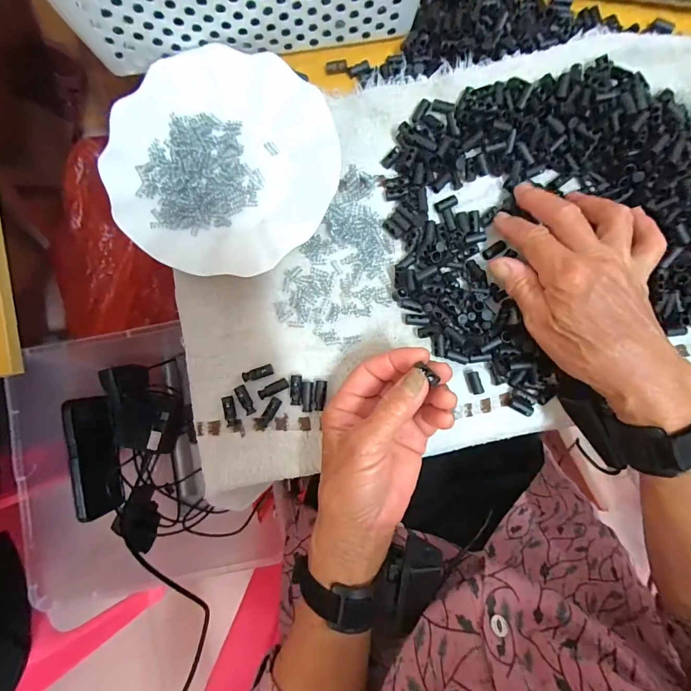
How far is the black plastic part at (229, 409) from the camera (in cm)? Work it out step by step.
Edge pixels: (227, 396), (232, 427)
Real size: about 2.5 cm
Size in pixels = sqrt((232 - 227)^2 + (427 - 396)^2) = 31 px
Focal length: about 380 px
Depth = focal length * real size / size in pixels = 380 * 2.5 / 31 = 30.6 cm
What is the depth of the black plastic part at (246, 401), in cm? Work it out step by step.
Edge pixels: (238, 386), (252, 414)
Real size: about 2.5 cm
Size in pixels = sqrt((252 - 238)^2 + (414 - 386)^2) = 31 px
Depth = focal length * real size / size in pixels = 380 * 2.5 / 31 = 30.6 cm
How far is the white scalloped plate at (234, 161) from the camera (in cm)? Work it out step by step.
Edge pixels: (98, 159), (340, 159)
Real size: about 19.8 cm
Size in pixels = 340 - 98 = 242 px
Depth = focal length * real size / size in pixels = 380 * 19.8 / 242 = 31.1 cm
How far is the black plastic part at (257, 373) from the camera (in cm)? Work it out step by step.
Edge pixels: (242, 379), (273, 368)
Real size: about 2.6 cm
Size in pixels = sqrt((273 - 242)^2 + (379 - 368)^2) = 33 px
Depth = focal length * real size / size in pixels = 380 * 2.6 / 33 = 29.9 cm
